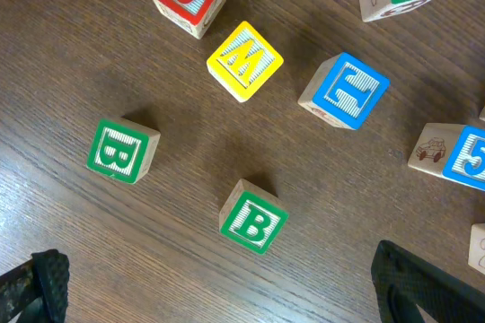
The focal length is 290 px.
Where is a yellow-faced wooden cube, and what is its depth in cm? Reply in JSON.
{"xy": [244, 61], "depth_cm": 15.3}
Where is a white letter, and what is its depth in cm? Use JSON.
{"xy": [344, 90], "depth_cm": 15.2}
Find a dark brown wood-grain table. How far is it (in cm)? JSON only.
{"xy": [4, 107], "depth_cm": 19.4}
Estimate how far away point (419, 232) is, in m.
0.20
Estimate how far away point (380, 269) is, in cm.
8.3
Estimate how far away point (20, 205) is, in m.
0.20
